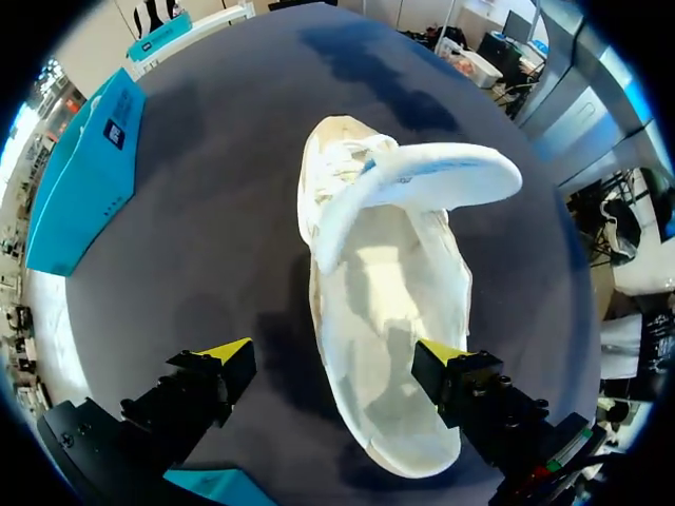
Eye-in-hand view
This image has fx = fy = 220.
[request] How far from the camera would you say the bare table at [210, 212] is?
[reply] 22.0 centimetres
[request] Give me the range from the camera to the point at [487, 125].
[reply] 25.1 centimetres
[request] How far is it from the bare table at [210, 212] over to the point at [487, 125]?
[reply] 42.2 centimetres
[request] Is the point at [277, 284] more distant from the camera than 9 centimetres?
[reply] Yes
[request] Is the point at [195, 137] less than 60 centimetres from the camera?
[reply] Yes
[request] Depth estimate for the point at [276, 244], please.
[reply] 21.3 centimetres
